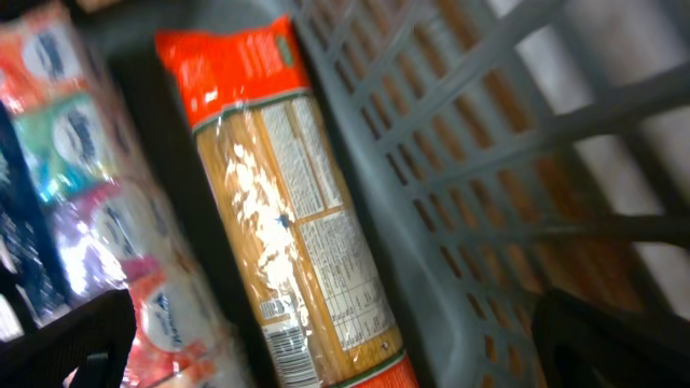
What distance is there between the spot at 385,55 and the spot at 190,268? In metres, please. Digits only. 0.169
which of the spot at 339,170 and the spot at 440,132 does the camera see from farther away spot at 339,170
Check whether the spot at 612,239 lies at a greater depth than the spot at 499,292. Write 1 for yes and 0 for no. 0
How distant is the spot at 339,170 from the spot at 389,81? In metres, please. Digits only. 0.074
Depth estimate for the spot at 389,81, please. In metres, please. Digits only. 0.190
